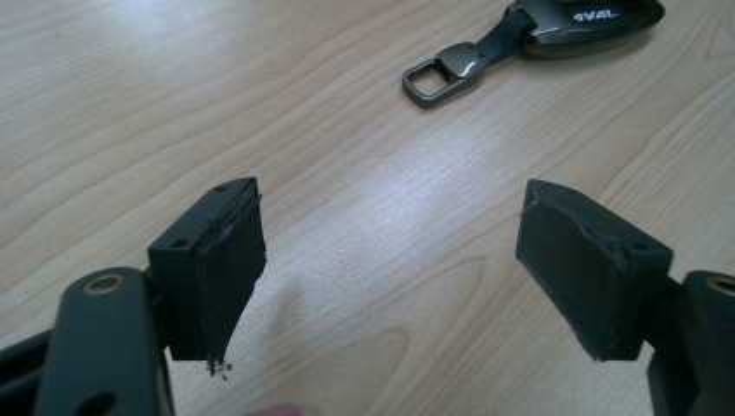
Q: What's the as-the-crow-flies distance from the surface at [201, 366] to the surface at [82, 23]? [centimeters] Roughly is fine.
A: ~18cm.
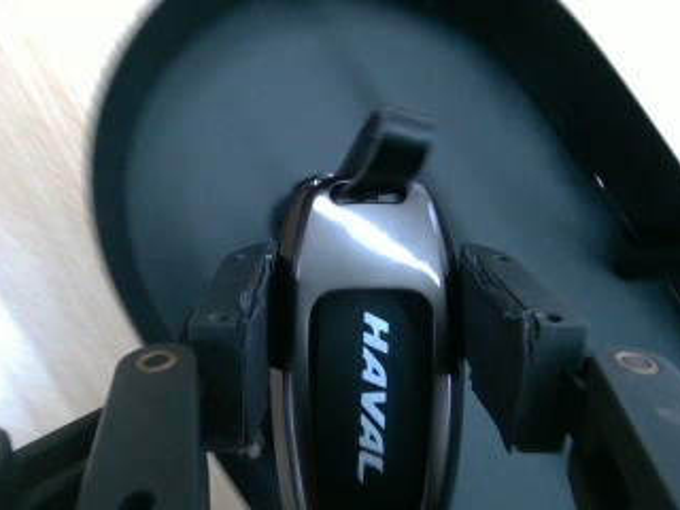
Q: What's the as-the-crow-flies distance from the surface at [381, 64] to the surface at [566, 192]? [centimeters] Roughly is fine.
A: ~8cm.
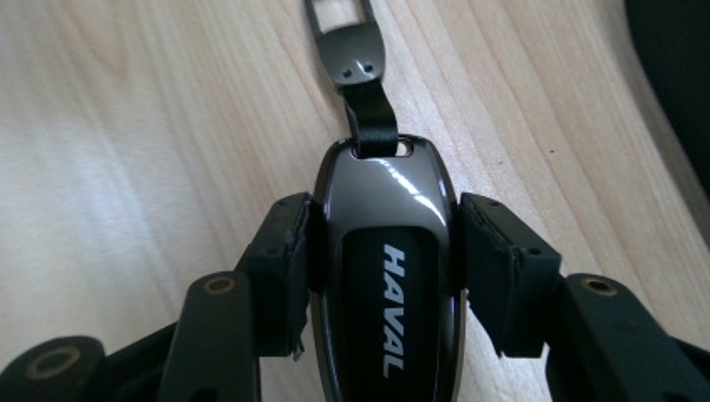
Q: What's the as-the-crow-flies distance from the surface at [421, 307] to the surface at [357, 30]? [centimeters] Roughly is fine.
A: ~9cm.
